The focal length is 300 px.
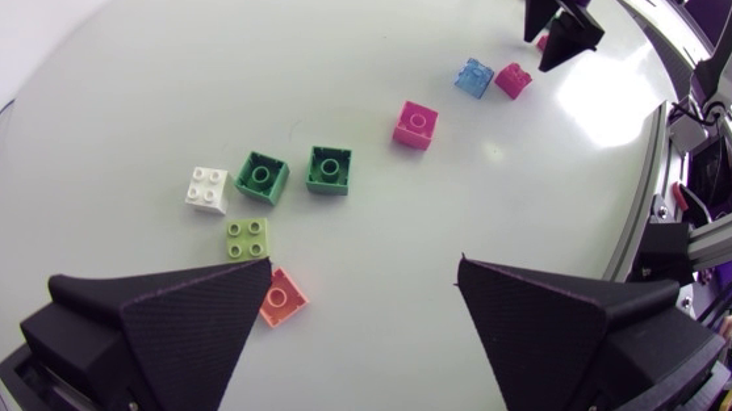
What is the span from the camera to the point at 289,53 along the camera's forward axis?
28.1 cm

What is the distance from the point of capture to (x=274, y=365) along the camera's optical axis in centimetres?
19.2

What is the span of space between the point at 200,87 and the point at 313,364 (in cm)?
28.3

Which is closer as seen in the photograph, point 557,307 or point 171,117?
point 557,307

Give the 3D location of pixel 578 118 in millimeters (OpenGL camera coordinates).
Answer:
(265, 103, -290)

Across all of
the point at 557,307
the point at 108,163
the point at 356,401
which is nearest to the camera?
the point at 557,307

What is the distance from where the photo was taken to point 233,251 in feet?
0.648

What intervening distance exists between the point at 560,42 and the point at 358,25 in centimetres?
22.8

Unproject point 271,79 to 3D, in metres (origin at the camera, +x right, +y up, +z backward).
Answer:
(-0.094, 0.125, -0.268)

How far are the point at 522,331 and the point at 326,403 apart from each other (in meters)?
0.181

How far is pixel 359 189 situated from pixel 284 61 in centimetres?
16.3

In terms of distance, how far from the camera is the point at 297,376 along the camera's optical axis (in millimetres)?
191

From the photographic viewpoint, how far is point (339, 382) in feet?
0.630

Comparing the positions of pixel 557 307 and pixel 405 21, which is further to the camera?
pixel 405 21

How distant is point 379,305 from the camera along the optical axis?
0.213 m

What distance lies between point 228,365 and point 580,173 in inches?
13.58

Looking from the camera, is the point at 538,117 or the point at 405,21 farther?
the point at 405,21

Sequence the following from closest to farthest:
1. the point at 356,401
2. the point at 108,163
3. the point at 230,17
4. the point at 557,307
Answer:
the point at 557,307, the point at 356,401, the point at 108,163, the point at 230,17

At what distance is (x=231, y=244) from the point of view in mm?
195

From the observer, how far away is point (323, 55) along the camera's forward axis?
0.282 metres

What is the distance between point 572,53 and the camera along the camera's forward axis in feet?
0.764

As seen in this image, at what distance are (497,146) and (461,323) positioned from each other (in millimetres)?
165

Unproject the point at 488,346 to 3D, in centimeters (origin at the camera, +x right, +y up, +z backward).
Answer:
(3.9, -4.6, -8.3)
